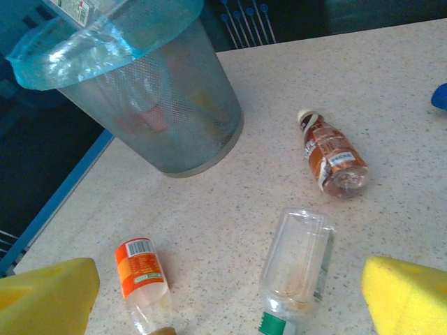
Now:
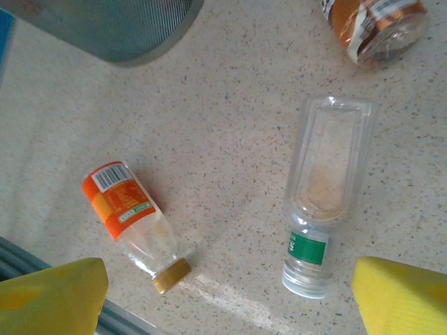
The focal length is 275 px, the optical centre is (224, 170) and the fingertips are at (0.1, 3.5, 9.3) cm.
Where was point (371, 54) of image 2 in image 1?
[332, 187]
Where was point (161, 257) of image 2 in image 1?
[156, 324]
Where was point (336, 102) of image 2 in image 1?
[305, 214]
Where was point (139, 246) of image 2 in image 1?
[142, 307]
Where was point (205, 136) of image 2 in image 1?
[216, 232]
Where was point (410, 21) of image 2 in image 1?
[354, 170]
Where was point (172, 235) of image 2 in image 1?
[171, 310]
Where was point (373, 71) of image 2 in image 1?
[341, 201]
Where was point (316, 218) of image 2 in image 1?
[280, 298]
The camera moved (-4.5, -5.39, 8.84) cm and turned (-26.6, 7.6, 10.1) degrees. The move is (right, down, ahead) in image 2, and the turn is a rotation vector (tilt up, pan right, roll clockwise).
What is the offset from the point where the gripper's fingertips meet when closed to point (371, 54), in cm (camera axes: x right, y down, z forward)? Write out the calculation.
Match in image 1: (332, 187)
Lens distortion: small
With the camera's turn undone = (332, 187) rotated by (26.6, -7.6, -10.1) degrees = (289, 38)
Parallax in x = 289 − 371 = -82 px
Pixels from centre = 289 − 224 = 65 px
Depth = (focal length × move right − pixels from centre × move ahead) / parallax = (275 × (-4.5) − 65 × 8.84) / (-82) = (-1237.5 − 574.6) / (-82) = -1812.1 / (-82) = 22.1 cm
Right of the camera ≈ 11.9 cm
Down from the camera ≈ -9.5 cm
Offset = (right, down, depth) − fingertips = (11.9, -9.5, 22.1) − (0.1, 3.5, 9.3) = (11.8, -13.0, 12.8) cm
Between the fingers? no
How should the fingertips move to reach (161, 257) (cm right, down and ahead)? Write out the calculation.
Match in image 1: (156, 324)
Lens distortion: small
With the camera's turn undone = (156, 324) rotated by (26.6, -7.6, -10.1) degrees = (143, 197)
Parallax in y = 197 − 257 = -60 px
Pixels from centre = 197 − 170 = 27 px
Depth = (focal length × move down − pixels from centre × move ahead) / parallax = (275 × (-5.39) − 27 × 8.84) / (-60) = (-1482.25 − 238.68) / (-60) = -1720.93 / (-60) = 28.7 cm
Right of the camera = (x − centre x) × depth / focal length = (161 − 224) × 28.7 / 275 = -6.6 cm
Down from the camera = (y − centre y) × depth / focal length = (257 − 170) × 28.7 / 275 = 9.1 cm
Offset = (right, down, depth) − fingertips = (-6.6, 9.1, 28.7) − (0.1, 3.5, 9.3) = (-6.7, 5.6, 19.4) cm
Between the fingers? no
